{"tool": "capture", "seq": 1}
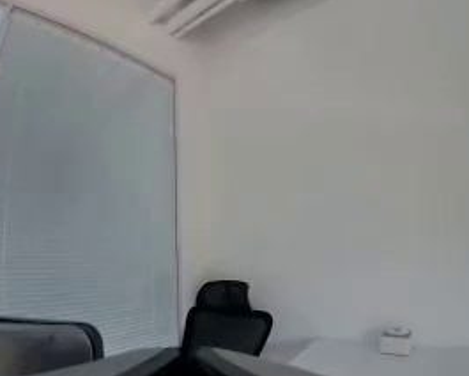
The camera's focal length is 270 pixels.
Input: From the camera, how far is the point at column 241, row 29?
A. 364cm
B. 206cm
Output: B
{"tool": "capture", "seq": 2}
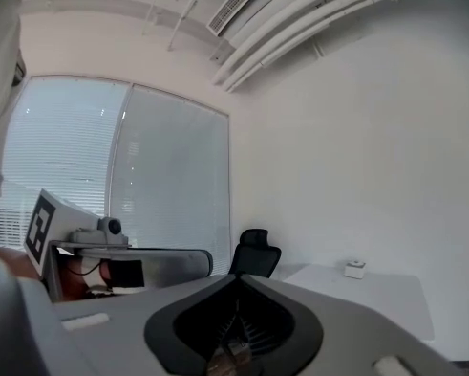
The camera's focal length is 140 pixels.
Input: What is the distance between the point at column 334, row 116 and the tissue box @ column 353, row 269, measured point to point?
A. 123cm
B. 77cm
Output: A
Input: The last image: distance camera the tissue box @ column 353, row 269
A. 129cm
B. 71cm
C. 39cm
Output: B
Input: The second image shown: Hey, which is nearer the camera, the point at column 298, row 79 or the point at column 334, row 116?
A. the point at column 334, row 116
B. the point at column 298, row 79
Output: A
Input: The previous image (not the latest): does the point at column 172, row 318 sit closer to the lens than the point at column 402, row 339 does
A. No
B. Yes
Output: A
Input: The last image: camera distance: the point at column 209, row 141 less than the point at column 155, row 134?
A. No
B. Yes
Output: A
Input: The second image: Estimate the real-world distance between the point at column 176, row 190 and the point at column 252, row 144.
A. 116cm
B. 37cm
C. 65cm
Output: A
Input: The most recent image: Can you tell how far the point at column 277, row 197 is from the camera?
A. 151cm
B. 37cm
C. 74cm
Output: A
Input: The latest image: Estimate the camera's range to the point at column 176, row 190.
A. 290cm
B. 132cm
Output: B
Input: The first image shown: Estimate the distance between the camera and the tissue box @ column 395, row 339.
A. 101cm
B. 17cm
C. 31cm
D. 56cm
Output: A
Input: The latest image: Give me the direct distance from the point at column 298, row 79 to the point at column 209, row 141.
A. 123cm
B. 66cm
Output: A
